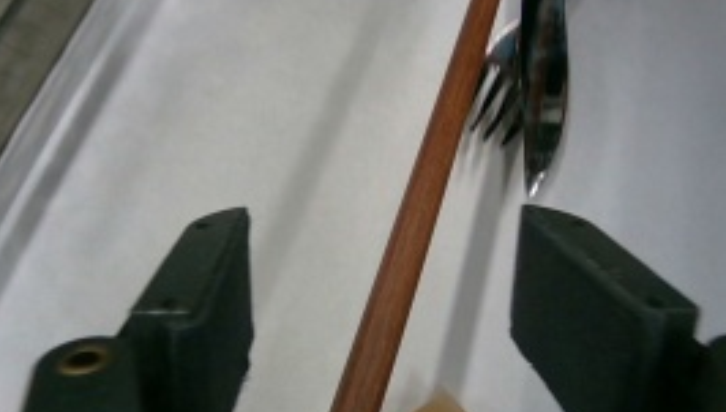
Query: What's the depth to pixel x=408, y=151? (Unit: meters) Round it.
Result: 0.20
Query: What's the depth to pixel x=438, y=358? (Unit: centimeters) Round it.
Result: 17
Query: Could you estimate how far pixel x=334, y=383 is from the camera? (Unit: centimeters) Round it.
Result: 17
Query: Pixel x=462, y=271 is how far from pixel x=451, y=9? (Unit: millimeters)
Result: 100
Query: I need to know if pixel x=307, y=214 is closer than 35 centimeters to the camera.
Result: Yes
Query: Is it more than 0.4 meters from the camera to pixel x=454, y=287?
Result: No
